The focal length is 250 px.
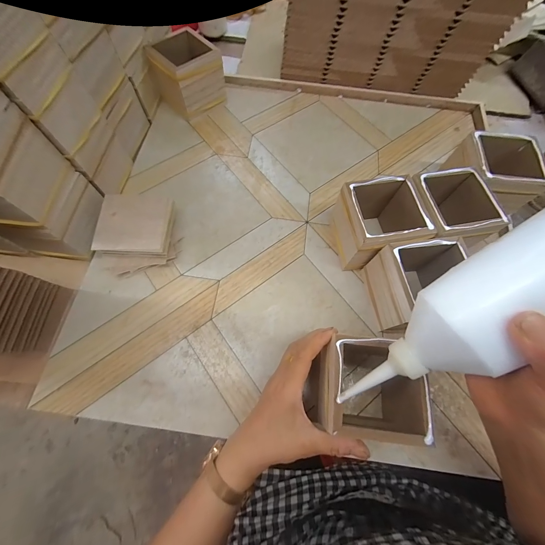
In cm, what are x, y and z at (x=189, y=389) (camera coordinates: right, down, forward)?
(-10.0, 14.1, 30.3)

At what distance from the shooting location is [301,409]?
0.239m

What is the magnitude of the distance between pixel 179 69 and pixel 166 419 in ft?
1.611

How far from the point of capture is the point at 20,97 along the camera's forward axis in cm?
24.1

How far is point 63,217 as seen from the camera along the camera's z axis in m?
0.308

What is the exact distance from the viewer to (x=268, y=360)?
319 millimetres

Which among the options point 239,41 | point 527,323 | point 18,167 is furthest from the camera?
point 239,41

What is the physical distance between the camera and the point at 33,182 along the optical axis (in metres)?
0.267

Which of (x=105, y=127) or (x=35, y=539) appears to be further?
(x=35, y=539)

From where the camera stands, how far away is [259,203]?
402 mm

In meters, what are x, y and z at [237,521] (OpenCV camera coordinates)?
(-0.045, 0.322, 0.326)

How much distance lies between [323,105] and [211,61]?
21.5 centimetres

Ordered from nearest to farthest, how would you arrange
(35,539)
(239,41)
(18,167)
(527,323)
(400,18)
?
(527,323) → (18,167) → (400,18) → (239,41) → (35,539)

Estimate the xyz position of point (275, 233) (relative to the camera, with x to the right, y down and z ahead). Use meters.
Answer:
(0.005, -0.060, 0.385)

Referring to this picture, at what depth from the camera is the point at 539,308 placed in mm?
149

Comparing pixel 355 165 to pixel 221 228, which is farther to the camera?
pixel 355 165

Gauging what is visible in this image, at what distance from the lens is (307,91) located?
0.499 meters

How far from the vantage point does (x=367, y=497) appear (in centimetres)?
31.5

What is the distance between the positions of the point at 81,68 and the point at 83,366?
359mm

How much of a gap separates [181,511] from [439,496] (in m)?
0.342

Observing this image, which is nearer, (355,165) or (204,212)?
(204,212)

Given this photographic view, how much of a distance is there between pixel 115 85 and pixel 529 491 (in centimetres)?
63.7

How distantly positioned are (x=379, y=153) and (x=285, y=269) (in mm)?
281
